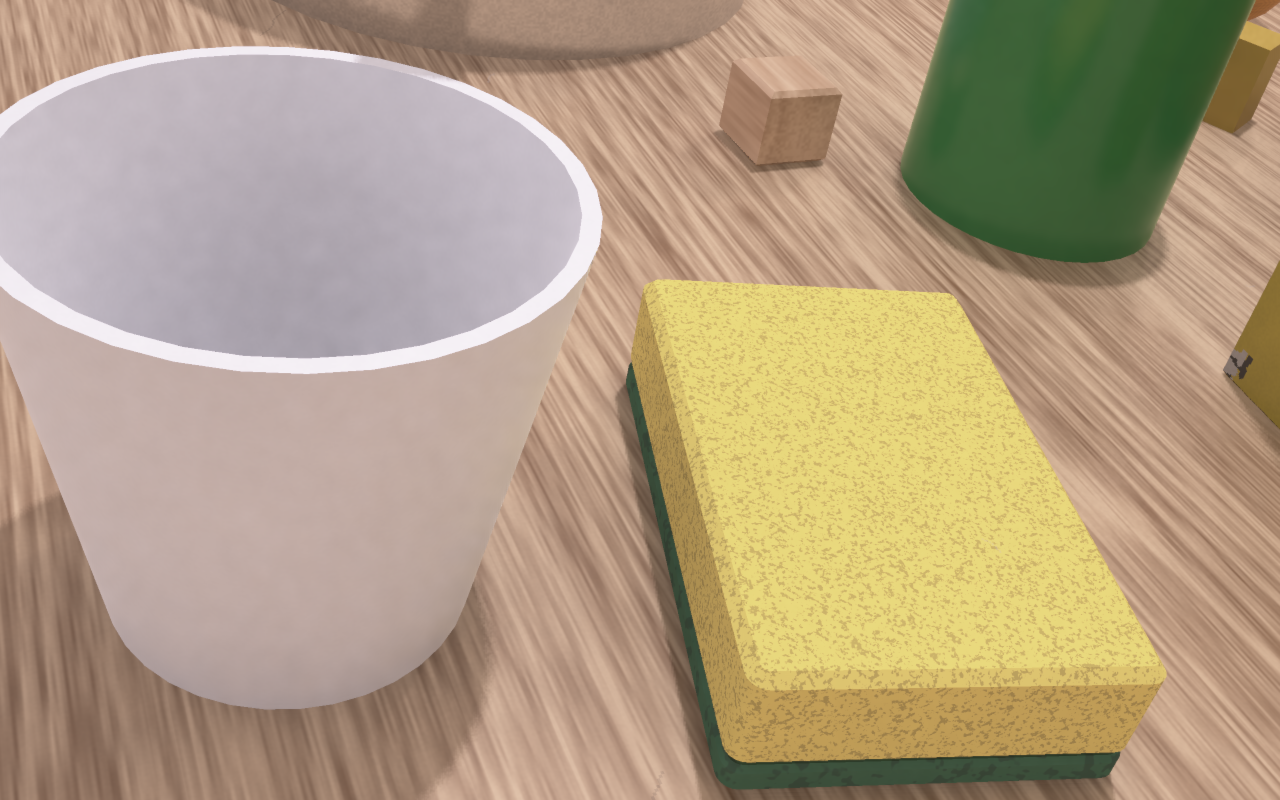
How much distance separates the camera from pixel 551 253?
0.217 meters

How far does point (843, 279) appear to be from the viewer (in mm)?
352

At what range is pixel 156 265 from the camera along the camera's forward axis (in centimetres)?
23.3

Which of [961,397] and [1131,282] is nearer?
[961,397]

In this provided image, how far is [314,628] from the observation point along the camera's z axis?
206 millimetres

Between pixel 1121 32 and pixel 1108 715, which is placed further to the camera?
pixel 1121 32

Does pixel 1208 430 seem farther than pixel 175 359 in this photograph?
Yes

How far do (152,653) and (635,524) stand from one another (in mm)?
92

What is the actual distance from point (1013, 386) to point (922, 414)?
0.070 m

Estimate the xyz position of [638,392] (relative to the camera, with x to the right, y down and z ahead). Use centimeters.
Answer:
(0.0, -0.2, 29.2)

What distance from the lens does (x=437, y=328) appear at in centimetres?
24.7

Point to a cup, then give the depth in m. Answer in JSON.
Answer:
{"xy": [284, 251], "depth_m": 0.245}

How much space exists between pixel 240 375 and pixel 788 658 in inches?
3.68

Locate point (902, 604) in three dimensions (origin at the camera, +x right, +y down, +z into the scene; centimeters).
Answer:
(4.2, 3.3, 22.3)

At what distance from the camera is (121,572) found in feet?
0.670

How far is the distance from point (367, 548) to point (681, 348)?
93mm

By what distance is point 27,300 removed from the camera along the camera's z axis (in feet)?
0.550

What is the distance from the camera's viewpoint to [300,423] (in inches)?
6.75
